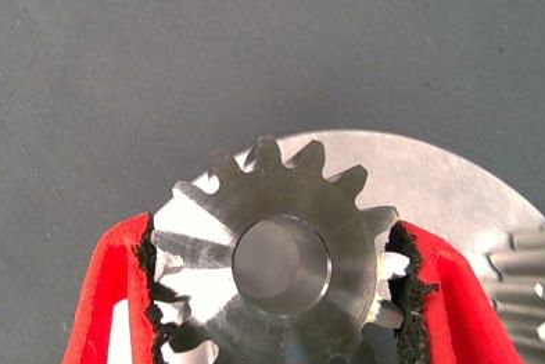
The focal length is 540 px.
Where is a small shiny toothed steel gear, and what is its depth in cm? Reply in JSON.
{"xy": [225, 263], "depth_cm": 8.4}
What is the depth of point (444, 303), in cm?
7.7
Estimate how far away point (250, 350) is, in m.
0.08
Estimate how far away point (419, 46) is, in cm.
15.7
